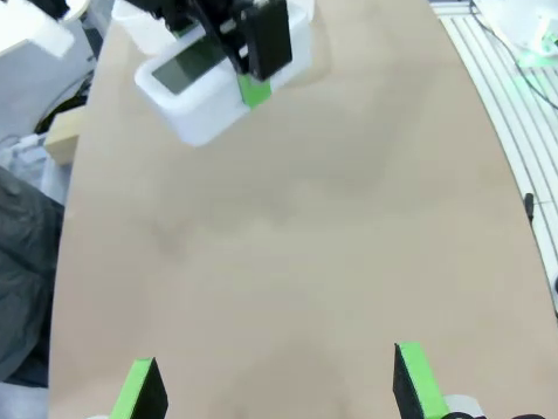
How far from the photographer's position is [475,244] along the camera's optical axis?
0.449 meters

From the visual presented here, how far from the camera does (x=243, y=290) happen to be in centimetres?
46.2

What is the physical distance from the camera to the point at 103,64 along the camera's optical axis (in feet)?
2.269

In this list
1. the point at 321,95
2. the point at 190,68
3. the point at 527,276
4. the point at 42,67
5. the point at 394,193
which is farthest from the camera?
the point at 42,67

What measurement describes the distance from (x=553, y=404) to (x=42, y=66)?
291.3 cm

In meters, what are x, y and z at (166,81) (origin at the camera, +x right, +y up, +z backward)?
(-0.082, 0.096, -0.299)

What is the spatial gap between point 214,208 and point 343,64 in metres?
0.288

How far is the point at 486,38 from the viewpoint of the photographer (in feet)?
2.596

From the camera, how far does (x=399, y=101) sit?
55.7cm

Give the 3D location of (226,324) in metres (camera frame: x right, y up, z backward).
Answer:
(-0.057, -0.124, -0.445)

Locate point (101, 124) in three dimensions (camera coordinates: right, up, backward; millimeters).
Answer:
(-277, 136, -619)

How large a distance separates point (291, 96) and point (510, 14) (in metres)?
0.546

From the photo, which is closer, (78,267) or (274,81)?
(274,81)

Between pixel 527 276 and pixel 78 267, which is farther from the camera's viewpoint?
pixel 78 267

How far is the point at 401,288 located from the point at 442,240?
76mm

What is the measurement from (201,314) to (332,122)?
0.296 metres

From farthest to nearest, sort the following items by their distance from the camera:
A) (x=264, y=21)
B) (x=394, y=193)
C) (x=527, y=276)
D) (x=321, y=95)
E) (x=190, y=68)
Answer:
(x=321, y=95), (x=394, y=193), (x=527, y=276), (x=190, y=68), (x=264, y=21)

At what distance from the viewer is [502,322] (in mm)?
402

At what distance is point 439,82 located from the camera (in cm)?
56.5

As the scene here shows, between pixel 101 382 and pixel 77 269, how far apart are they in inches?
5.97

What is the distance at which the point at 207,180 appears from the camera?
0.537 meters

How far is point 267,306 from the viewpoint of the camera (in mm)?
449

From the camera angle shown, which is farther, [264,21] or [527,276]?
[527,276]
